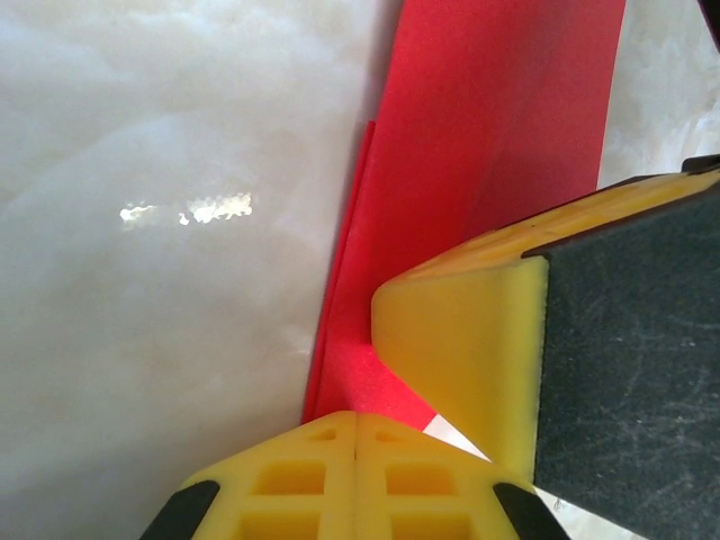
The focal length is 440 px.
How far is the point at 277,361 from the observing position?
8.3 cm

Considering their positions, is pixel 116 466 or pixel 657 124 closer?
pixel 116 466

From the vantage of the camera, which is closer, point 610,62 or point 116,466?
point 116,466

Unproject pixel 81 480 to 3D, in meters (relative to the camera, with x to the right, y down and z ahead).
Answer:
(-0.041, 0.031, 0.066)

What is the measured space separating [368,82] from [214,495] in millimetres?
77

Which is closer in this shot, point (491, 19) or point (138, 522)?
point (138, 522)

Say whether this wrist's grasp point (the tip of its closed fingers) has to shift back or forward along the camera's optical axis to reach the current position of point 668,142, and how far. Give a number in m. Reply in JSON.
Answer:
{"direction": "forward", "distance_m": 0.089}

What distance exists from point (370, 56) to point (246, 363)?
6.4 cm

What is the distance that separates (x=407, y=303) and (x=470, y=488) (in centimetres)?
3.2

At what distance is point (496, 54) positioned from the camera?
0.109 meters

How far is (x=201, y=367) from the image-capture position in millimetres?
75

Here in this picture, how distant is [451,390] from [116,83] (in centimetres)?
6.9

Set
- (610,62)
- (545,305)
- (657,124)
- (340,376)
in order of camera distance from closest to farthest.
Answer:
(545,305), (340,376), (610,62), (657,124)

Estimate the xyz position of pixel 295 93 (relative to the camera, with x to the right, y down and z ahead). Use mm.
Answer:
(-10, -32, 79)

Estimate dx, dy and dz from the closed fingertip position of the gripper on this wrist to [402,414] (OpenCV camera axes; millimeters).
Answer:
(11, -1, 9)

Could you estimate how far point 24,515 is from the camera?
62mm

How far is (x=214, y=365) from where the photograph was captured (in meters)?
0.076

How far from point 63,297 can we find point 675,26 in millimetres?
224

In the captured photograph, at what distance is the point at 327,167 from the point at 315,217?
10 mm

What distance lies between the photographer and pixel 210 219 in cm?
7.2

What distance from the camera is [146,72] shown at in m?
0.064

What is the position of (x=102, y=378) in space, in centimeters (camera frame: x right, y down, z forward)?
(-3.7, 1.6, 6.6)

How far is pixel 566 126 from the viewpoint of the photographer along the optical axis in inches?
5.24

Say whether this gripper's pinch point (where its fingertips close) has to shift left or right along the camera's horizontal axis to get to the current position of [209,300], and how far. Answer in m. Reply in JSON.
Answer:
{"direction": "left", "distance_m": 0.025}

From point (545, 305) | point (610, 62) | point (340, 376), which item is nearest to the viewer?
point (545, 305)

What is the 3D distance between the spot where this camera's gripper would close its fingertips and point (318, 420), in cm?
1.2

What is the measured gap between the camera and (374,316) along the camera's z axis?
0.092m
